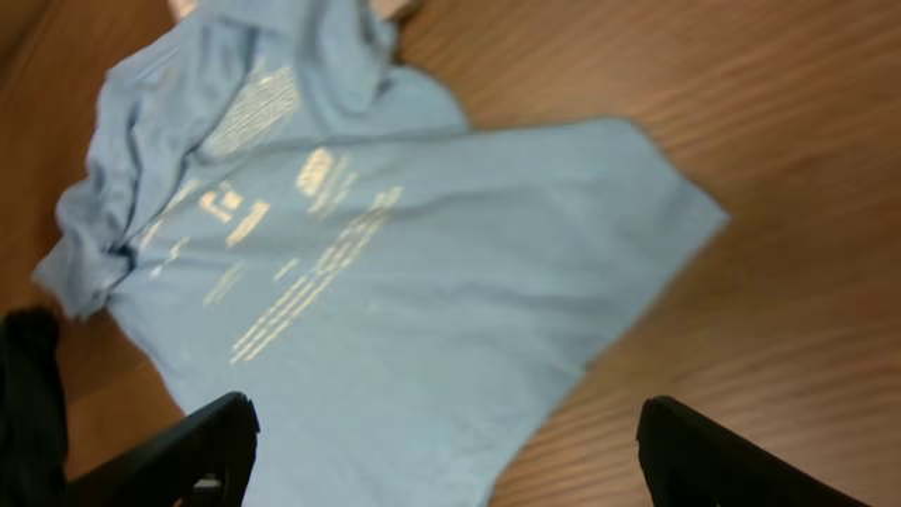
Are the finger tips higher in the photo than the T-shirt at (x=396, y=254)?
No.
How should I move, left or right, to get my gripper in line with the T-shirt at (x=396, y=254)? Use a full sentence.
In this image, the T-shirt sits on the gripper's left.
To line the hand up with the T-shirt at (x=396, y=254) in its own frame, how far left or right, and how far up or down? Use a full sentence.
In the end effector's frame, pointing the fingers straight at the T-shirt at (x=396, y=254) calls for a shift of 4.1 cm to the left and 7.9 cm down.
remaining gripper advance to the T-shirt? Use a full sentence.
Along the tool axis, the T-shirt sits beyond the tool tip by 25.1 cm.
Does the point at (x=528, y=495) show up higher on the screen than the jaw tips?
No.
